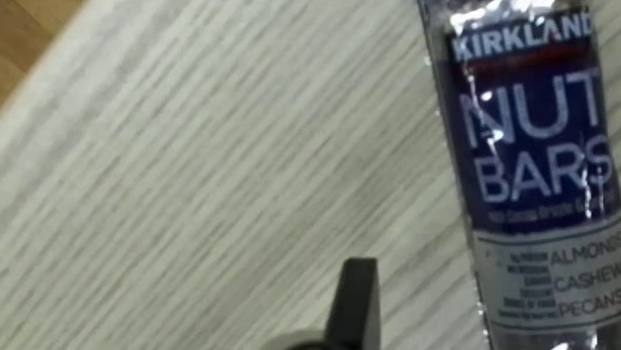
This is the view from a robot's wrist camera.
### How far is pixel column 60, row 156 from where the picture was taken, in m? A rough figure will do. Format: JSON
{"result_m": 0.20}

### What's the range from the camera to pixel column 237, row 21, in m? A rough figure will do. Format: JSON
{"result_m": 0.19}

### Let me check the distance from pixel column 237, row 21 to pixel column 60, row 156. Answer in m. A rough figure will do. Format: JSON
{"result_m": 0.06}

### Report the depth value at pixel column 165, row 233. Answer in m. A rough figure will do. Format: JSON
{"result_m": 0.20}

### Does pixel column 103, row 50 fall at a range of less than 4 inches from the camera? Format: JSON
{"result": false}

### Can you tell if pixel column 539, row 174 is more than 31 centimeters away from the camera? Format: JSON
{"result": false}

